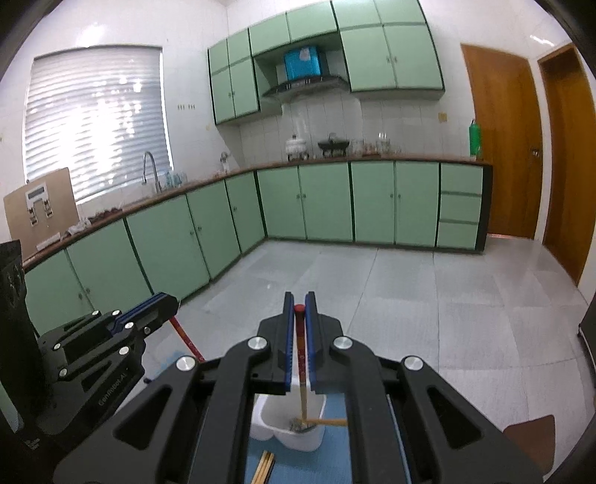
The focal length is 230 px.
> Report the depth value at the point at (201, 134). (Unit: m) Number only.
2.1
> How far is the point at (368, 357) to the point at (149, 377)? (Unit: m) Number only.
1.3
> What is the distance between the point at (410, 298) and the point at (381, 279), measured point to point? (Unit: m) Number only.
0.3
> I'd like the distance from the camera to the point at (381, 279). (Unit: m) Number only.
1.5
